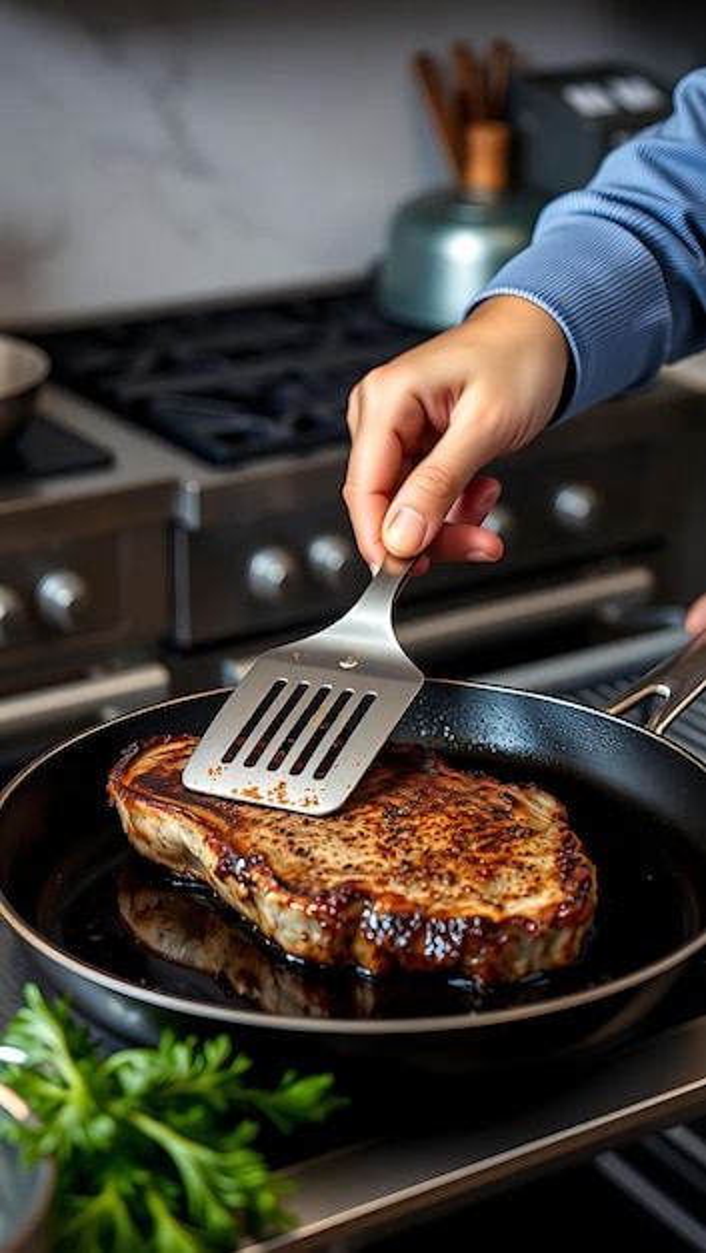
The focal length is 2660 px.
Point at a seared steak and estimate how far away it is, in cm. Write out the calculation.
Location: (377, 863)
Edge pixels: (121, 815), (593, 903)
Size in pixels = √((593 − 121)² + (903 − 815)²) = 480 px
Actual size ≈ 18.6 cm
Depth = focal length × actual size / size in pixels = 2660 × 18.6 / 480 = 103.1 cm
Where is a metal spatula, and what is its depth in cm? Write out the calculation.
Location: (313, 711)
Edge pixels: (227, 797), (413, 561)
Size in pixels = √((413 − 227)² + (797 − 561)²) = 300 px
Actual size ≈ 12.4 cm
Depth = focal length × actual size / size in pixels = 2660 × 12.4 / 300 = 109.9 cm
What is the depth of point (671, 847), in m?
1.099
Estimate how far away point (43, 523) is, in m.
1.666
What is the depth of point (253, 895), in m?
1.023
